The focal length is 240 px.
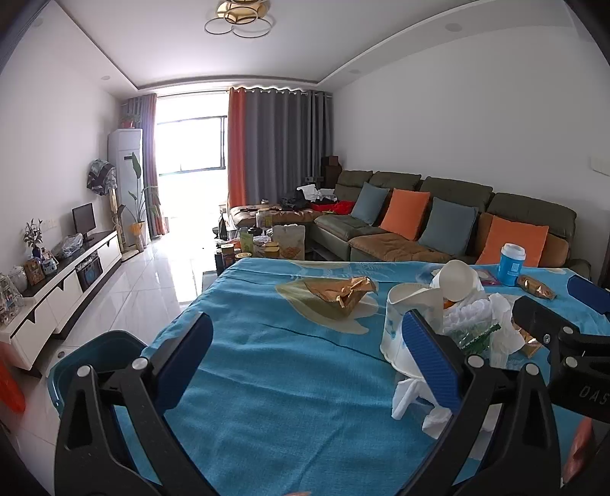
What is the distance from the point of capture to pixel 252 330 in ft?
0.84

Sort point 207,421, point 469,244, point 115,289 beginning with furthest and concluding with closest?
point 115,289 > point 469,244 > point 207,421

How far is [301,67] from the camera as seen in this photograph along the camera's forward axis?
8.110ft

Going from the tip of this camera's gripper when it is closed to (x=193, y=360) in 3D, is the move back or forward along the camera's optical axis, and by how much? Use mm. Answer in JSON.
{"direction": "back", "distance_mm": 49}

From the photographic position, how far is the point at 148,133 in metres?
2.55

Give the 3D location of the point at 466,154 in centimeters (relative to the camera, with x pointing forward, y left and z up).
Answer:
(150.4, -131.9, 76.4)

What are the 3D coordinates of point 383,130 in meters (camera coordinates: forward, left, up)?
(2.469, -0.911, 1.396)

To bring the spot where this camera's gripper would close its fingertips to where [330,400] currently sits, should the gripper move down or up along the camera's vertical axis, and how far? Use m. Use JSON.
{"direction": "down", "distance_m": 0.095}

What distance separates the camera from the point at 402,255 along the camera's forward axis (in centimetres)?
136.5

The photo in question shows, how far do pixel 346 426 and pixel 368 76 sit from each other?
3.46 m

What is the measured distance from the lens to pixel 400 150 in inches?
89.04

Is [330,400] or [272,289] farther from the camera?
[272,289]

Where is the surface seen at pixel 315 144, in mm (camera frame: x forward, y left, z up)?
(3568, -138, 1669)

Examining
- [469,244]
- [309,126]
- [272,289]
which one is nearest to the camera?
[272,289]

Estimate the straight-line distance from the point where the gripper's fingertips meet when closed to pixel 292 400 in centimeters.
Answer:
10.2

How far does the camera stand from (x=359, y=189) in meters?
2.59

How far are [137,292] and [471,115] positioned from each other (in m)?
3.19

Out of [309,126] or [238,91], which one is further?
[309,126]

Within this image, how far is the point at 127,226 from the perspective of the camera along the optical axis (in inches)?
93.64

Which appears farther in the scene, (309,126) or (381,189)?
(309,126)

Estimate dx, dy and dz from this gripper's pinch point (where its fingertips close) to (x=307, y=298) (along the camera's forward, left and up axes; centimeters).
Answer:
(19.0, -0.1, -3.7)

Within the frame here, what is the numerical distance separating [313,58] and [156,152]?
2613mm

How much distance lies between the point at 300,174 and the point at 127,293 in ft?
9.75

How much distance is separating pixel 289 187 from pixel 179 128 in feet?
6.88

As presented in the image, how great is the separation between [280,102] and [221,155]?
1.25 meters

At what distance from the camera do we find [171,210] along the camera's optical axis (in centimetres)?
338.1

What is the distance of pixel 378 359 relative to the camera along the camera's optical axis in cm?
21.4
